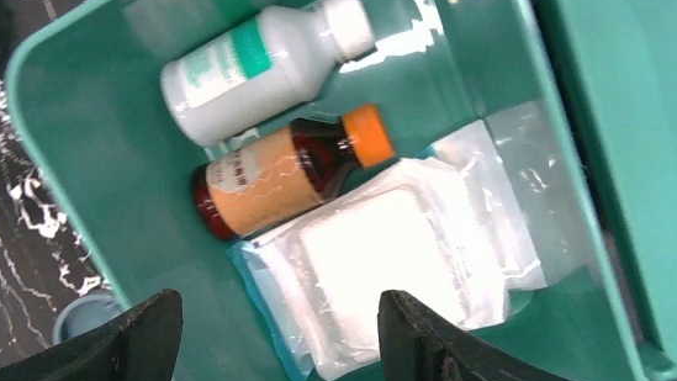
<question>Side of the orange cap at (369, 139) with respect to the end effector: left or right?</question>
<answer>right</answer>
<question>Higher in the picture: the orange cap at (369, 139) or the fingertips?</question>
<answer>the orange cap at (369, 139)</answer>
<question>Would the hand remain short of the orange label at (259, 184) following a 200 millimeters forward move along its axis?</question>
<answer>no</answer>
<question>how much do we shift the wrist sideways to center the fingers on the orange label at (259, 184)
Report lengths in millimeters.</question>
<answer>12 millimeters to the left</answer>
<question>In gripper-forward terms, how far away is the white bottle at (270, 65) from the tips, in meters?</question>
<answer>0.116 meters</answer>
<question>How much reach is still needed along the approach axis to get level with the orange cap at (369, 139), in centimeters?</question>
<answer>10.0 centimeters</answer>
